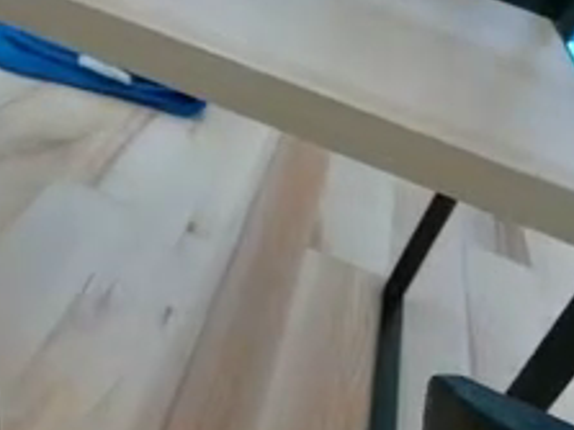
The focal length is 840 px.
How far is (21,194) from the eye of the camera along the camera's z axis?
1.265ft

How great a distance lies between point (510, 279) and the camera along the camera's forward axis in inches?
19.87

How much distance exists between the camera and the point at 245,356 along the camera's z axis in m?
0.348

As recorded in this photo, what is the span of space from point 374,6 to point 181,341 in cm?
14.8

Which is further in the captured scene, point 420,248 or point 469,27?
point 420,248

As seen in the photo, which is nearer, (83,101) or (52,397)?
(52,397)

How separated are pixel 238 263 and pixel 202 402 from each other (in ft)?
0.353

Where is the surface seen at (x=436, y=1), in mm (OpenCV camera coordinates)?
(53, -78, 328)

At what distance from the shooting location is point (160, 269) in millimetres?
378

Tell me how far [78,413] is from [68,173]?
0.170m

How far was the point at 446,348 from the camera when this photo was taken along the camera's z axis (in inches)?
16.23

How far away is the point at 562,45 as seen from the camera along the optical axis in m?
0.333

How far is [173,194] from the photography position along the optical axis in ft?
1.454

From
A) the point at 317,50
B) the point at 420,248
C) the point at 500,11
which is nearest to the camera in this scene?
the point at 317,50

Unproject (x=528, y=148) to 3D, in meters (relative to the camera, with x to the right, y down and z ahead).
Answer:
(0.056, -0.015, 0.212)

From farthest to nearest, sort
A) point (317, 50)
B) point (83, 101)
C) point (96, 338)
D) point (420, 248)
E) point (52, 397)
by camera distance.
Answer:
point (83, 101), point (420, 248), point (96, 338), point (52, 397), point (317, 50)

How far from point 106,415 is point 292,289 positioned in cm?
14.1

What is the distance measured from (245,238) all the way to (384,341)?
0.288 ft

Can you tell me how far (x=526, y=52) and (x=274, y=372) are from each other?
0.152 metres

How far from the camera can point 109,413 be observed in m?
0.287

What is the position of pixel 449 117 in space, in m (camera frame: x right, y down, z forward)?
(0.037, -0.023, 0.211)

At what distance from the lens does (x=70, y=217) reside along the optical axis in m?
0.385

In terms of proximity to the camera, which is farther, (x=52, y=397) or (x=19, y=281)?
(x=19, y=281)
